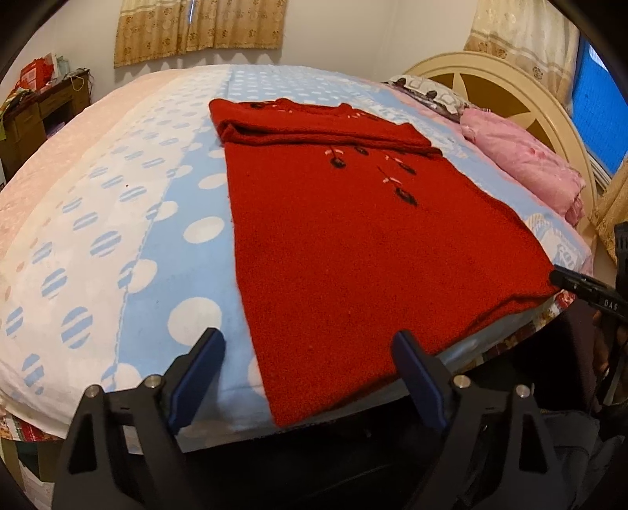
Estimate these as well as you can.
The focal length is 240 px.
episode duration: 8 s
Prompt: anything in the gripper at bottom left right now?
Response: no, nothing, it's empty

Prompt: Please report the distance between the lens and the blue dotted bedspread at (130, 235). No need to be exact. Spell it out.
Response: Fifteen centimetres.

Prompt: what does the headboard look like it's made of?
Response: It looks like wood, in a light tan finish.

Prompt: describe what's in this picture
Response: A red knitted garment is spread out on a bed with a spotted sheet, with two black grippers in front, pillows by a curved headboard, and a wooden desk and curtains in the background.

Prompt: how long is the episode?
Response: 8 s

